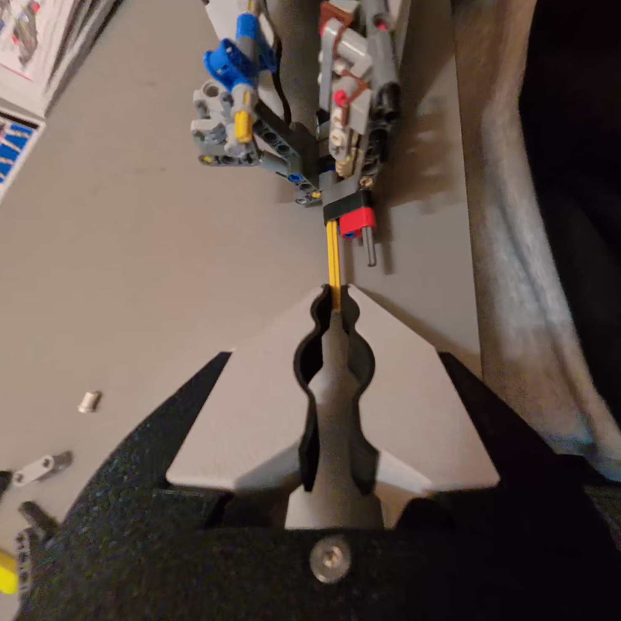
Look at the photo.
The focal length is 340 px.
Which one's nearer, the open instruction booklet @ column 42, row 7 or the small white pin @ column 89, row 401?

The small white pin.

What's the z-distance of the partly built lego model @ column 342, row 192 from the camera? I need it in centimeters.

Roughly 14.4 cm.

Estimate the distance between the camera and point column 161, row 244. I need it in centimeters.

Roughly 19.0 cm.

What's the distance from my viewpoint to the thin yellow axle @ column 332, row 257? I need it in centimeters.

Roughly 14.9 cm.

At what distance from the camera does point column 269, row 411 appear? I need it in centimeters.

Roughly 7.8 cm.

